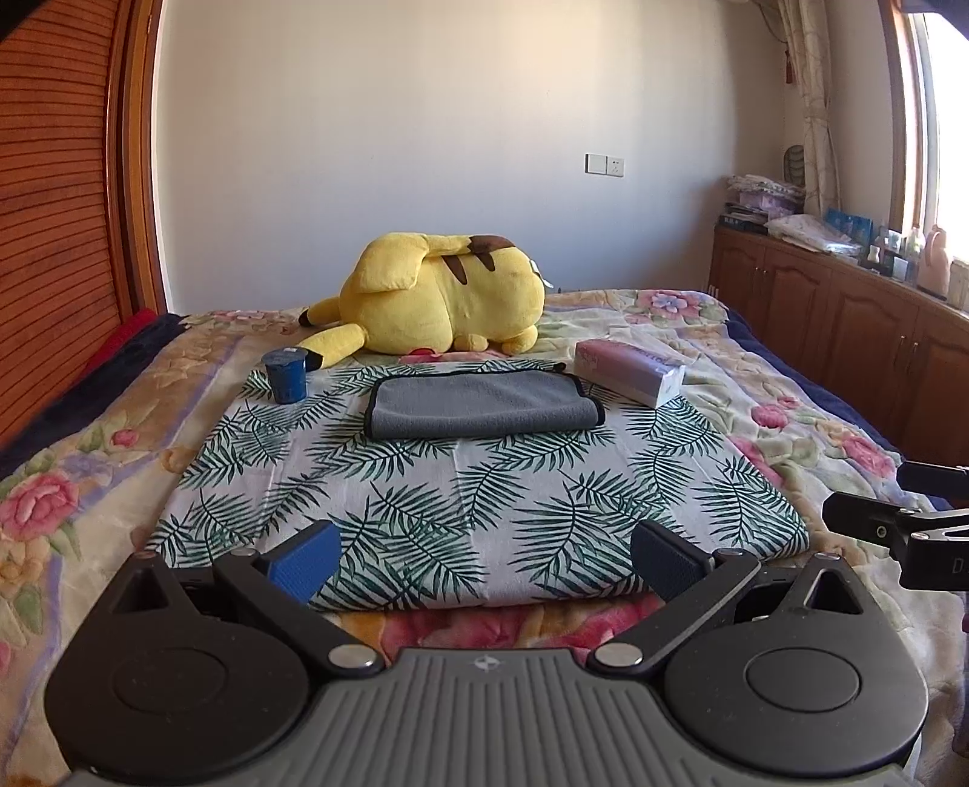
Which would you need a bigger bag to carry, the yellow plush toy at x=441, y=295 or the blue cup at x=286, y=376?
the yellow plush toy
Suppose two copies of the blue cup at x=286, y=376 slid sideways at the same speed in opposite directions. Which way, left or right, is the one that exits the photo first going?
left
Should I tell someone to clear more table space for the yellow plush toy at x=441, y=295 than for the blue cup at x=286, y=376?
yes
Trimming a strip off just one side edge, which side, right or left, would you crop to cut out the blue cup at x=286, y=376 but keep the yellow plush toy at x=441, y=295?
left
If the frame were rotated by one half-turn, where would the yellow plush toy at x=441, y=295 sit relative to the tissue pack at x=631, y=370, right or left?
right
